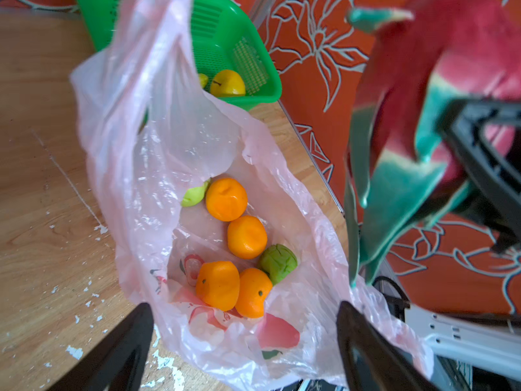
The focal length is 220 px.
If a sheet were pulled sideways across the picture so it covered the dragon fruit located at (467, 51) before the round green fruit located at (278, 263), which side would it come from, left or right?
Right
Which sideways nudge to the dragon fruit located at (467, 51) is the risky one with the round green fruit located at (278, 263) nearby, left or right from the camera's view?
Left
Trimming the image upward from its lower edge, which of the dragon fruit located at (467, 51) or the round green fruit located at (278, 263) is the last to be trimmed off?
The dragon fruit
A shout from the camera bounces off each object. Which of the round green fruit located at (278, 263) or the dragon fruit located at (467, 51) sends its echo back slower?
The round green fruit
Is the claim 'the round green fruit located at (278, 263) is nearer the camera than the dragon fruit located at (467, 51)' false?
Yes
